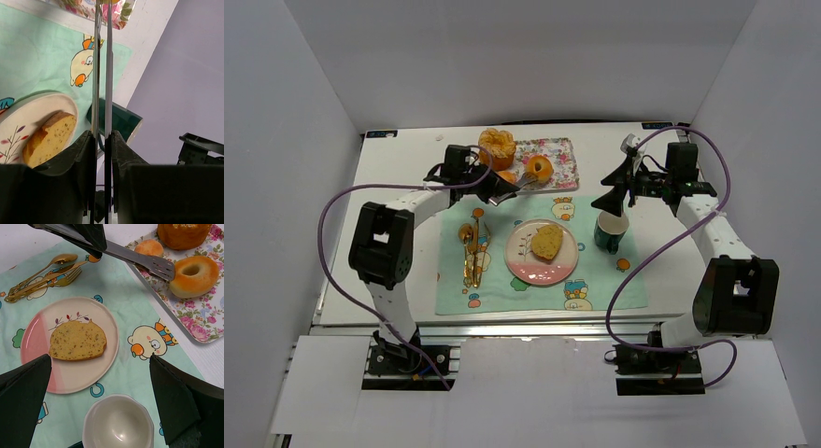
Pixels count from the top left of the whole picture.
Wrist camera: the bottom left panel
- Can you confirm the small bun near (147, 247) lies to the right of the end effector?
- Yes.
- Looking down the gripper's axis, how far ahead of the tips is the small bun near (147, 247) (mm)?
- 320 mm.
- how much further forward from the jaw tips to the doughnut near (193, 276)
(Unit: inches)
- 8.8 in.
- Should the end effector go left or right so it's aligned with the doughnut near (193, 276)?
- Right.
